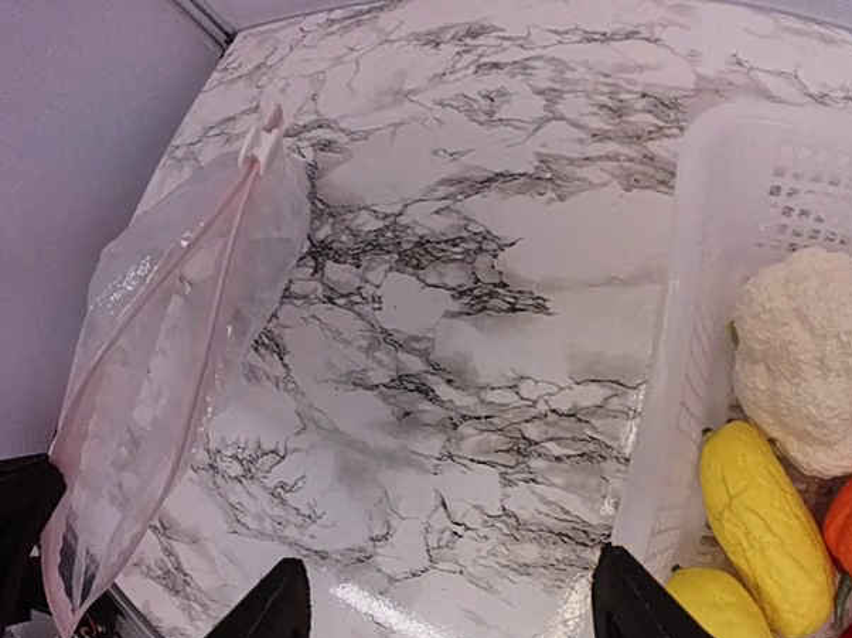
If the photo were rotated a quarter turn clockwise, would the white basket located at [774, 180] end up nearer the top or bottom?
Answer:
Bottom.
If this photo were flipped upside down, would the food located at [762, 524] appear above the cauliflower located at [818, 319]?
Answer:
Yes.
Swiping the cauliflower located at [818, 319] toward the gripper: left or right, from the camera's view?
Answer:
Left.
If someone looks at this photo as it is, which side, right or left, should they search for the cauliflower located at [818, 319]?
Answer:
Right.
